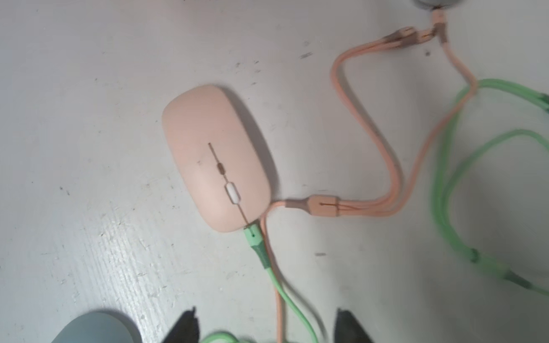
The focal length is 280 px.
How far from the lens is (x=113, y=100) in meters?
0.232

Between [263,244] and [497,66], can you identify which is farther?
[497,66]

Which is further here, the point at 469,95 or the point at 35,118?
the point at 469,95

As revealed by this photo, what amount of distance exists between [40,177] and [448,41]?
36.4 centimetres

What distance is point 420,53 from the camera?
0.256m

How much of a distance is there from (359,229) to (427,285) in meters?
0.064

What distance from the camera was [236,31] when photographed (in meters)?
0.249

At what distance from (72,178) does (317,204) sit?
19.6 cm

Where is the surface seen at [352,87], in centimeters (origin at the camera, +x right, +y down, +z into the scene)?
(6.7, -6.9, 24.7)

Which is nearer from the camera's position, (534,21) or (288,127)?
(288,127)

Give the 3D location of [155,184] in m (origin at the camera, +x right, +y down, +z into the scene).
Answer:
(-0.096, 0.010, 0.223)

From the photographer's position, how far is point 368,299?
0.220m

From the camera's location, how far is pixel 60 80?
0.762ft

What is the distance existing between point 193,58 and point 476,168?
0.256 m

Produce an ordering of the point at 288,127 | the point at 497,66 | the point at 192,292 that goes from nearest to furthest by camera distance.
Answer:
the point at 192,292 → the point at 288,127 → the point at 497,66

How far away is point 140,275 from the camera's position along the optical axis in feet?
0.694

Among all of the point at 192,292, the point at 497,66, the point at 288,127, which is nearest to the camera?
the point at 192,292

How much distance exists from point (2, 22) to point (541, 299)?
49.5 centimetres

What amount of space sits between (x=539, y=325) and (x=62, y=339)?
34.3cm

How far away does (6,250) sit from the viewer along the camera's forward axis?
209mm

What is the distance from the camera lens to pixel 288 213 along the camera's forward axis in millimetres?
227

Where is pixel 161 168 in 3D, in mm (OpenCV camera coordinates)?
(-91, -2, 226)

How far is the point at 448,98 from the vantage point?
250mm
